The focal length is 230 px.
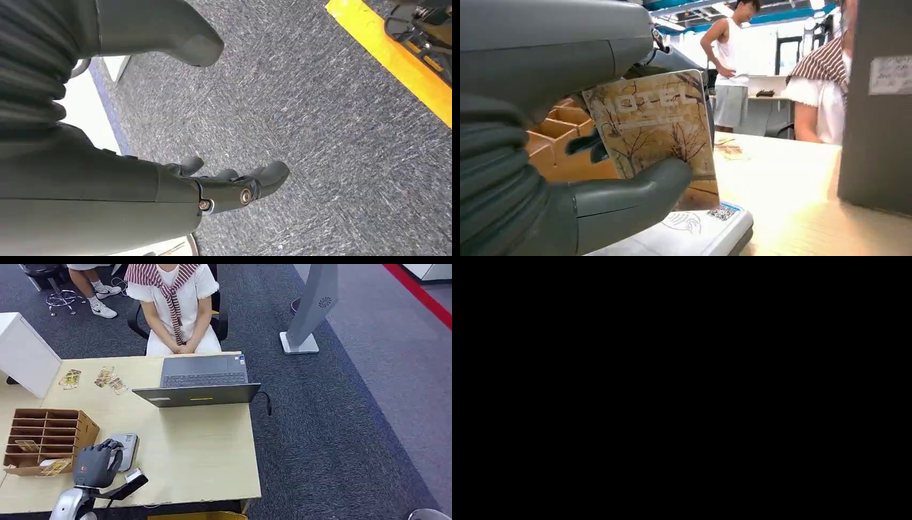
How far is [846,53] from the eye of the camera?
0.796 meters
